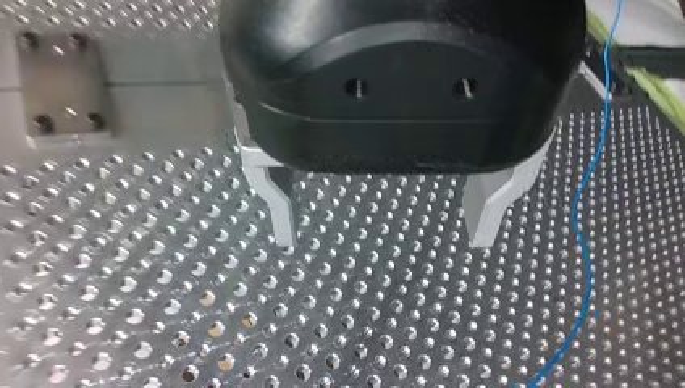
**Compute the depth of the point at column 611, row 299 in camera coordinates. [centimeters] Leave out the unit.**
41.9

**Compute the depth of the point at column 173, row 264 in camera coordinates. [centimeters] Leave out the unit.**
29.9

**Compute the depth of the point at column 92, row 304 in camera coordinates. [centimeters] Leave out the unit.**
27.0

